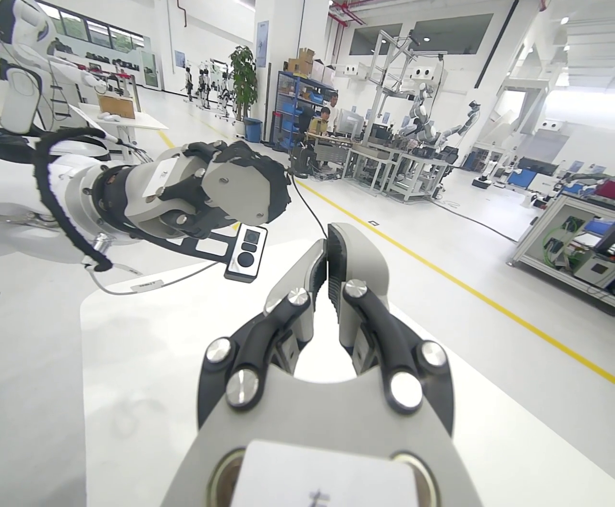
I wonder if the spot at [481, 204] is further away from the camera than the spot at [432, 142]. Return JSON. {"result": true}
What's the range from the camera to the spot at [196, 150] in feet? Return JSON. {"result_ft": 0.5}
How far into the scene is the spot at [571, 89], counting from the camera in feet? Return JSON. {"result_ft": 15.5}
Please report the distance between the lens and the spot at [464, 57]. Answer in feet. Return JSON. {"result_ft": 16.3}
